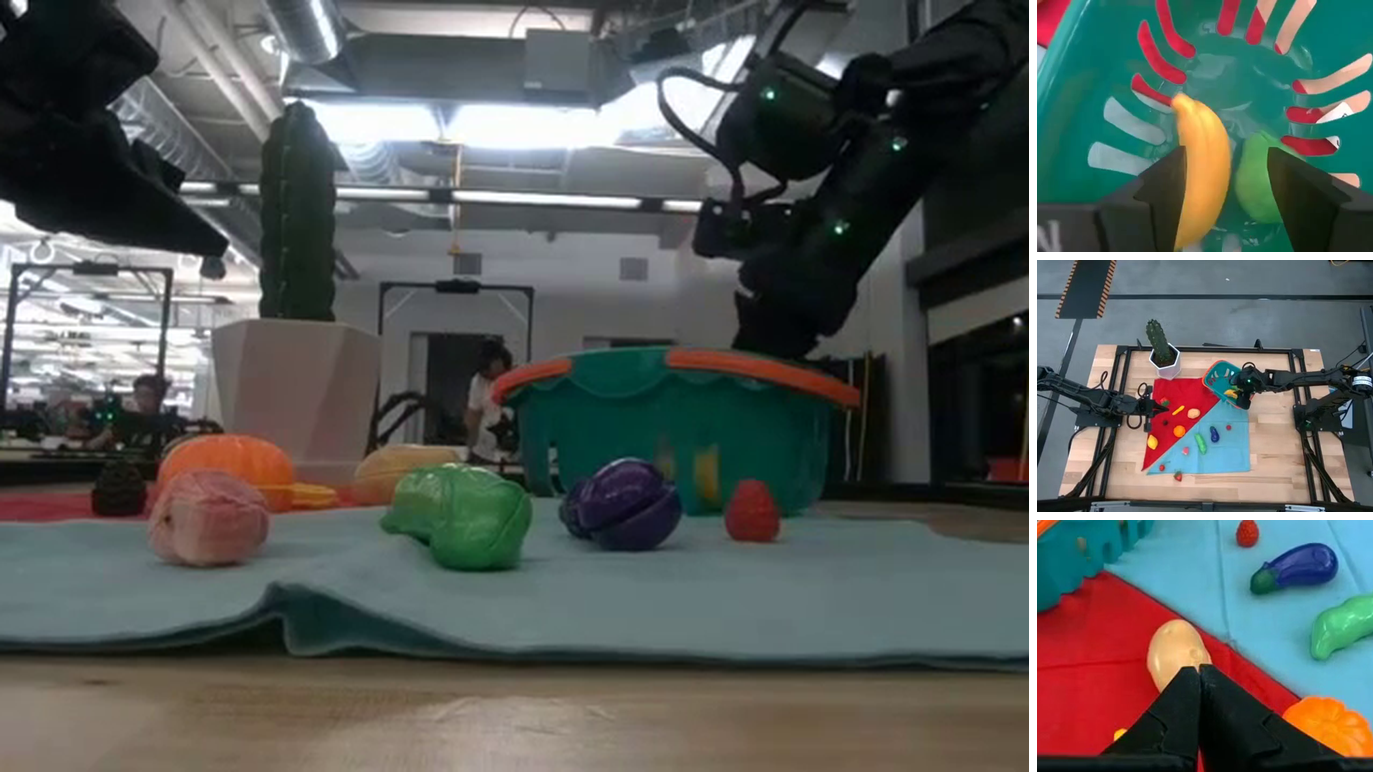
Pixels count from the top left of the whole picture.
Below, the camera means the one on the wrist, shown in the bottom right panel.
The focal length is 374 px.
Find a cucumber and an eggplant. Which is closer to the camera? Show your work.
Cucumber: pixel (1365, 617), depth ≈ 25.8 cm
Eggplant: pixel (1298, 567), depth ≈ 30.5 cm
Compare the depths: 25.8 < 30.5
Closer: cucumber
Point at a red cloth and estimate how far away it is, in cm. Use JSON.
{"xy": [1045, 680], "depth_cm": 28.4}
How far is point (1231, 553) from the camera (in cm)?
36.3
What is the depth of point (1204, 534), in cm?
39.4
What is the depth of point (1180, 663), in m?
0.24
